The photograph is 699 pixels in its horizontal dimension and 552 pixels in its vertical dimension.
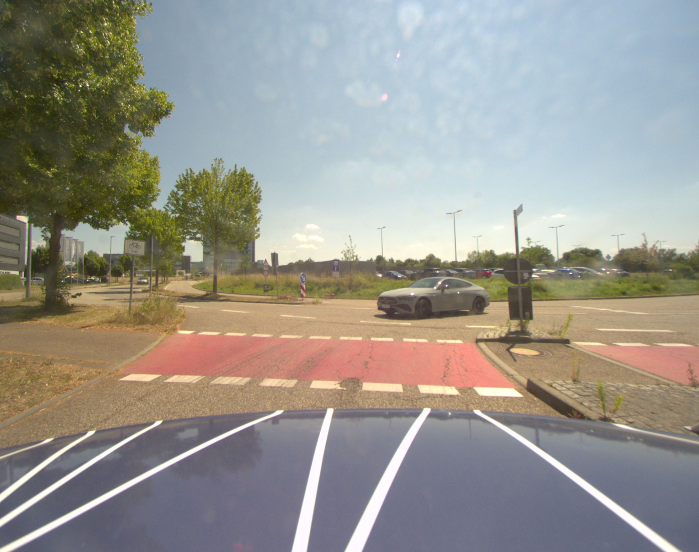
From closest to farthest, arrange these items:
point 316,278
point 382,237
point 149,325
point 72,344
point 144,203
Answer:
point 72,344 < point 149,325 < point 144,203 < point 316,278 < point 382,237

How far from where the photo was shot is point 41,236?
371 inches

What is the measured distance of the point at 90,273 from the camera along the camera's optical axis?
50.6 m

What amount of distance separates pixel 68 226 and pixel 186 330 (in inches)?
337

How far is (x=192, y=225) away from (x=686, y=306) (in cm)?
2643

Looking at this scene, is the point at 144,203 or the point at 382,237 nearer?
the point at 144,203

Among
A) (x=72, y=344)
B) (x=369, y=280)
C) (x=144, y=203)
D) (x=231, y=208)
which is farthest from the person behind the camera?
(x=369, y=280)

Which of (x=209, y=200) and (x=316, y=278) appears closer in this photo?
(x=209, y=200)

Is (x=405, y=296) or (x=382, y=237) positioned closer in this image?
(x=405, y=296)

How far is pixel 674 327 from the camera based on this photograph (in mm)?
8767

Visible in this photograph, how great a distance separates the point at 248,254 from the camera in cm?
3453

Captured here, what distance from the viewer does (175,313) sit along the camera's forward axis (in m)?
10.1

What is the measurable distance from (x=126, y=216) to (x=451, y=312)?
1309 centimetres

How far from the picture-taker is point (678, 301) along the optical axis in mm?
17501

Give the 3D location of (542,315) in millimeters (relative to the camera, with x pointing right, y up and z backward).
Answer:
(7524, -1515, -11859)

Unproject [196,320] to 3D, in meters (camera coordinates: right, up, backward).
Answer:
(-5.13, -1.49, -9.23)

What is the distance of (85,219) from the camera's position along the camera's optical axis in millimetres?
10907

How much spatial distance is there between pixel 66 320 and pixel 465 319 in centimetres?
1353

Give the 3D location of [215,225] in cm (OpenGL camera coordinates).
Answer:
(-883, 329, -1798)

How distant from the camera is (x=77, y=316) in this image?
9308 mm

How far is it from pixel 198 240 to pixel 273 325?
45.6ft

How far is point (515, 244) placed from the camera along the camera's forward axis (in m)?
6.54

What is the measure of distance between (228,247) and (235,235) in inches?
42.8
